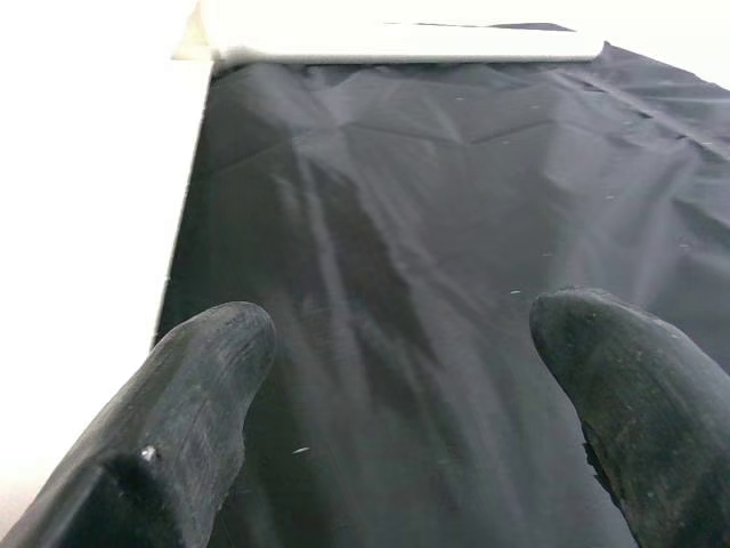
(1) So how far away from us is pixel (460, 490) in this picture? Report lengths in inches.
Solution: 5.4 inches from the camera.
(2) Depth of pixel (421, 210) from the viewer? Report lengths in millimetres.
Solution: I'd estimate 265 millimetres.
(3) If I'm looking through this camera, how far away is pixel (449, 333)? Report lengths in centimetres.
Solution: About 19.0 centimetres from the camera.
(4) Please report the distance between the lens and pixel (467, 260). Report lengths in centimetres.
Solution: Approximately 23.0 centimetres.
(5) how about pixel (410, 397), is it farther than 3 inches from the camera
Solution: yes
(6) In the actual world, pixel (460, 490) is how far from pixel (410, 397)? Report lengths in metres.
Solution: About 0.036 metres, straight-line.
